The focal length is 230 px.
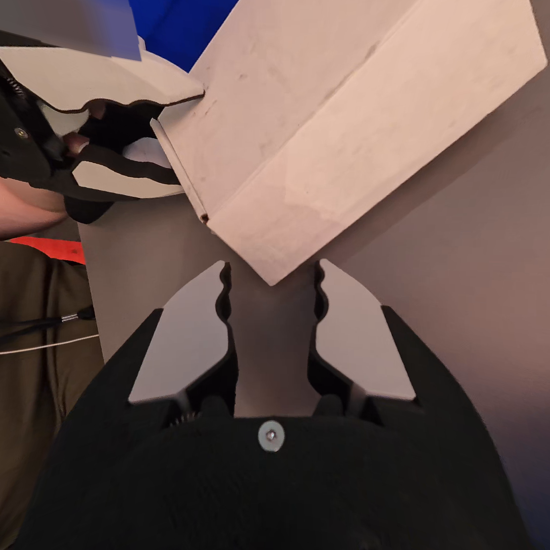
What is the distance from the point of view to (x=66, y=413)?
0.866ft

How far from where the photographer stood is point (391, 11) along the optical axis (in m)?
0.086

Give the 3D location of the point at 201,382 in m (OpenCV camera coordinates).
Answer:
(-0.021, 0.030, 0.065)

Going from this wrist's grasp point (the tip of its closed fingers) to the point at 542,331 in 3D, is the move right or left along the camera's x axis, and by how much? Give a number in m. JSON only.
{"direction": "right", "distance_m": 0.117}

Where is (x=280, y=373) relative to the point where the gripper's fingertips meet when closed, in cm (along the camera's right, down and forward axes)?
(0.5, 7.1, 0.5)

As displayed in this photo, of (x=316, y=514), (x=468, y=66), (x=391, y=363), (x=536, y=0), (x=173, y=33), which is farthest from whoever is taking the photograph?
(x=173, y=33)

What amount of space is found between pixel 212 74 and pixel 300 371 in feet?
0.612

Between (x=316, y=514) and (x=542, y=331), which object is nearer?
(x=316, y=514)

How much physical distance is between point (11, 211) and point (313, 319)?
42.3 cm

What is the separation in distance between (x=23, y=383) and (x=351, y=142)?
37.7 cm

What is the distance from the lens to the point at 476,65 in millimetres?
92

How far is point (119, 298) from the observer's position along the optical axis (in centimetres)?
24.0

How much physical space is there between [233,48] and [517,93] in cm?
14.8

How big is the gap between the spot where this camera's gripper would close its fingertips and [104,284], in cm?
21.9

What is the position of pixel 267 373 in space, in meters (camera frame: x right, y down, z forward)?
(-0.005, 0.066, 0.154)

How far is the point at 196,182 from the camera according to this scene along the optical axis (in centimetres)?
13.2

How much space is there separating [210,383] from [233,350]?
12mm

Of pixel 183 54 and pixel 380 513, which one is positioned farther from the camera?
pixel 183 54

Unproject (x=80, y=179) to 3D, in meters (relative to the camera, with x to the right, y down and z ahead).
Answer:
(-0.140, -0.068, 0.166)

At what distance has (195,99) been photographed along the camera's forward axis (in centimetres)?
14.1

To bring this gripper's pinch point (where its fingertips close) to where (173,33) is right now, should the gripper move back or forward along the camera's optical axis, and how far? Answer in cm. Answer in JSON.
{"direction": "forward", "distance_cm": 4.1}

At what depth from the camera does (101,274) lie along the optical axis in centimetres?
26.2

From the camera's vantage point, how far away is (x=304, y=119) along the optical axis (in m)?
0.100

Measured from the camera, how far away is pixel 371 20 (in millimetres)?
90

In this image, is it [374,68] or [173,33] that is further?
[173,33]

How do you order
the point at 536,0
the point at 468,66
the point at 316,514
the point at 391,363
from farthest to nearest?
the point at 536,0
the point at 468,66
the point at 391,363
the point at 316,514

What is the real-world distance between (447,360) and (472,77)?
0.123 m
